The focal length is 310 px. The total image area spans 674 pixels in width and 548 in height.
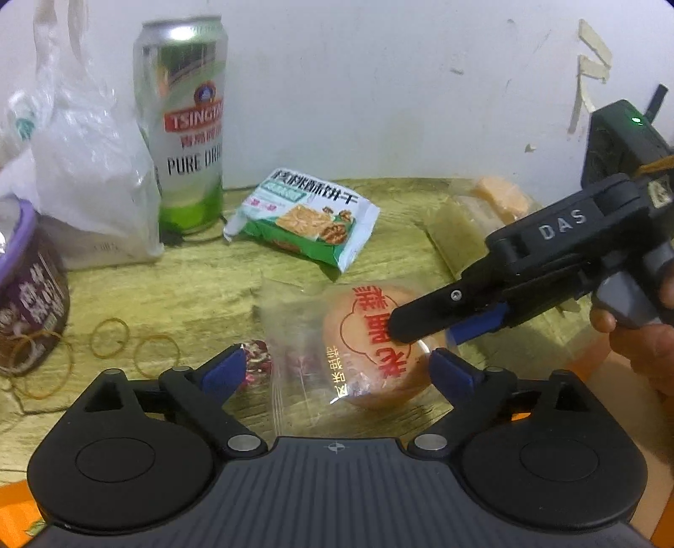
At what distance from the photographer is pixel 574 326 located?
0.817ft

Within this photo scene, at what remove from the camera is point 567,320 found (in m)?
0.25

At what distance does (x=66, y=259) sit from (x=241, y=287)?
0.466ft

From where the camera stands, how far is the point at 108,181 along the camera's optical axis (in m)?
0.13

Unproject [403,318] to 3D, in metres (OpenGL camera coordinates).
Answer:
(0.029, -0.018, -0.136)

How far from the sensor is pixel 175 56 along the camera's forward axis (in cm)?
13.1

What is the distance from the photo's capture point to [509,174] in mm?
438

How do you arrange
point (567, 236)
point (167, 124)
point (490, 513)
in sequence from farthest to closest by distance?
point (167, 124), point (567, 236), point (490, 513)

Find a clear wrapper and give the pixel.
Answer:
[371,342]

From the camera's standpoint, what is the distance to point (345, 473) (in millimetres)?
53

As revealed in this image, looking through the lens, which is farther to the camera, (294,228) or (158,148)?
(294,228)

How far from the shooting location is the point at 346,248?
0.22 metres

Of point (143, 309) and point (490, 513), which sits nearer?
point (490, 513)

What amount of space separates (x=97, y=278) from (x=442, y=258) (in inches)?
11.20

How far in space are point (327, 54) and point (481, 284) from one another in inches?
8.94

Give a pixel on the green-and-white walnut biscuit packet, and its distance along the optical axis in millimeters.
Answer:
(308, 219), 223 millimeters

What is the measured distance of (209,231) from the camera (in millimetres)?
239

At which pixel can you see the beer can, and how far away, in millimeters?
(181,122), 163 millimeters

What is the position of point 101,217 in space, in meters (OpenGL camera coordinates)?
(-0.137, 0.035, -0.146)

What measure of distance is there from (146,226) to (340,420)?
0.17m

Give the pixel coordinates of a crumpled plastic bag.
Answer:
(84, 169)
